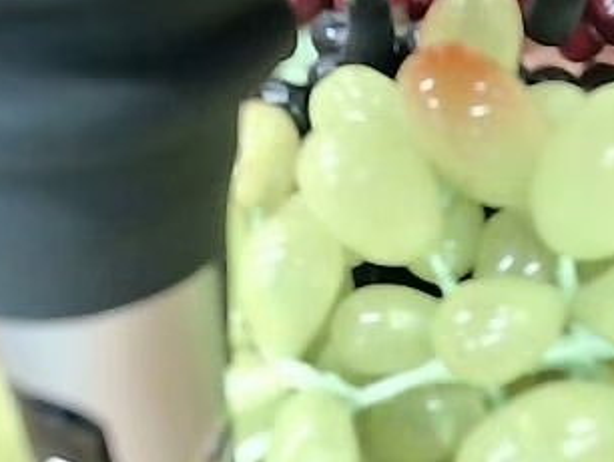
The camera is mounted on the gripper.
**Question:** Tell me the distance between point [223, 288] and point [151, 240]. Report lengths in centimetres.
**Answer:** 1.4 cm

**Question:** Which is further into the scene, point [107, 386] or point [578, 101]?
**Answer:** point [578, 101]

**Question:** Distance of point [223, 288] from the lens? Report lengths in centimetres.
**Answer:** 7.2 cm

